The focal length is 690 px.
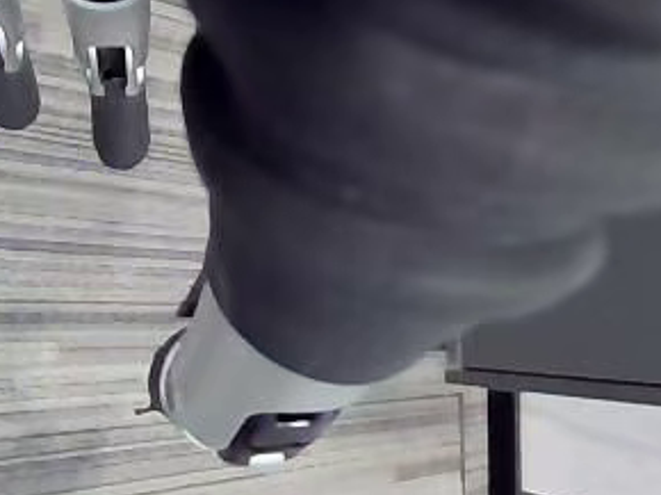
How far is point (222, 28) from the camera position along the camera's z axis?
70mm

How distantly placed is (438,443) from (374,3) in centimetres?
116.7

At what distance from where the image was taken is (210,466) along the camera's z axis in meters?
0.800

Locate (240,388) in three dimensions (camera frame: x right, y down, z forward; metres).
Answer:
(-0.016, 0.024, 0.118)

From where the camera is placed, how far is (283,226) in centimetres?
8.4

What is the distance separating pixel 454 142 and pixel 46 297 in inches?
25.35

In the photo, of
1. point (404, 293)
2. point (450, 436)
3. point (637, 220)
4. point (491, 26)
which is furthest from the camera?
point (450, 436)

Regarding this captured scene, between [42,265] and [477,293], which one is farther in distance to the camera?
[42,265]

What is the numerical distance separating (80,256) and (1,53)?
54.9 centimetres

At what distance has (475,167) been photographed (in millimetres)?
72

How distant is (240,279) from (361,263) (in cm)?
2.0

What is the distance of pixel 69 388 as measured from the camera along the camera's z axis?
26.10 inches

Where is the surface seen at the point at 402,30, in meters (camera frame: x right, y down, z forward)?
(0.006, -0.019, 0.064)

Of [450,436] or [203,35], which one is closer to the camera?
[203,35]

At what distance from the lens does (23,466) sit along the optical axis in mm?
626

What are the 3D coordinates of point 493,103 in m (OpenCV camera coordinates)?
(0.015, -0.013, 0.069)

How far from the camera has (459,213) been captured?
0.075 meters

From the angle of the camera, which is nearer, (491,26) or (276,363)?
(491,26)

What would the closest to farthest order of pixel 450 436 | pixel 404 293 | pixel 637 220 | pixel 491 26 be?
pixel 491 26
pixel 404 293
pixel 637 220
pixel 450 436

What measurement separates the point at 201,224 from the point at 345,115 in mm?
737

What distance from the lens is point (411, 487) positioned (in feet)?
3.629

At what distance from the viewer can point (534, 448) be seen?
1145 millimetres

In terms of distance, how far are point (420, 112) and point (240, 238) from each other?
0.031m
